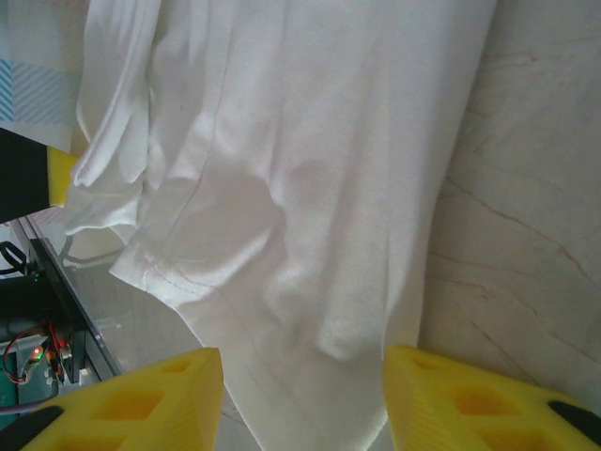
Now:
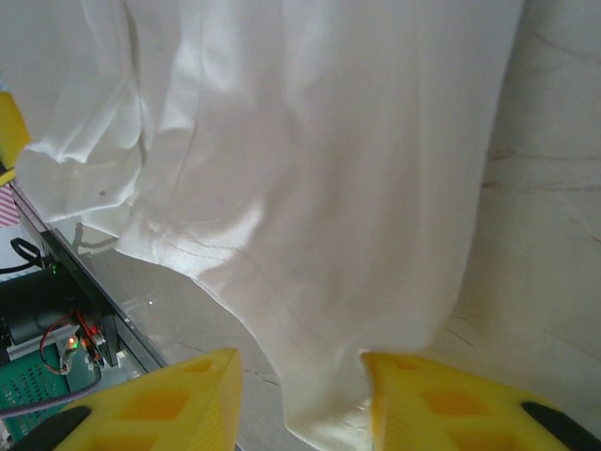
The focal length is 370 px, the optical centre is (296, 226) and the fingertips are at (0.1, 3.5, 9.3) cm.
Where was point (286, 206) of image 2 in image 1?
[264, 258]
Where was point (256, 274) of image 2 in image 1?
[229, 313]
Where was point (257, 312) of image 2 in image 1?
[225, 347]
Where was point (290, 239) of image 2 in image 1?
[261, 286]
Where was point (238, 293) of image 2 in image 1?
[210, 328]
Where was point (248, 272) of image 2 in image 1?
[222, 310]
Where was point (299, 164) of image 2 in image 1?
[281, 226]
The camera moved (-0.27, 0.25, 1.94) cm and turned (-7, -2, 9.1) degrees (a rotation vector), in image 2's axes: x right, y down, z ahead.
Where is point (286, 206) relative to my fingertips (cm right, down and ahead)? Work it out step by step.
In image 1: (264, 258)
Lens distortion: small
Corrected for the turn = (264, 258) rotated by (7, 2, -9.1) degrees = (279, 216)
Parallax in y = 216 − 206 = 10 px
Pixels from centre = 216 − 226 = -10 px
Depth = (focal length × move down − pixels from centre × move ahead) / parallax = (370 × 0.25 − (-10) × 1.94) / 10 = (92.5 − (-19.4)) / 10 = 111.9 / 10 = 11.2 cm
Right of the camera = (x − centre x) × depth / focal length = (286 − 296) × 11.2 / 370 = -0.3 cm
Down from the camera = (y − centre y) × depth / focal length = (206 − 226) × 11.2 / 370 = -0.6 cm
From the fingertips = (right, down, depth) − fingertips = (-0.3, -0.6, 11.2) − (0.1, 3.5, 9.3) = (-0.4, -4.1, 1.9) cm
Between the fingers? no
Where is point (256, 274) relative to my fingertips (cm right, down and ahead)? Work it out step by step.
In image 1: (229, 313)
Lens distortion: small
Corrected for the turn = (229, 313) rotated by (7, 2, -9.1) degrees = (254, 274)
Parallax in x = 254 − 256 = -2 px, too small to triangulate
Depth by eye ≈ 12.7 cm
Right of the camera = (x − centre x) × depth / focal length = (256 − 296) × 12.7 / 370 = -1.4 cm
Down from the camera = (y − centre y) × depth / focal length = (274 − 226) × 12.7 / 370 = 1.6 cm
From the fingertips = (right, down, depth) − fingertips = (-1.4, 1.6, 12.7) − (0.1, 3.5, 9.3) = (-1.5, -1.9, 3.4) cm
Between the fingers? no
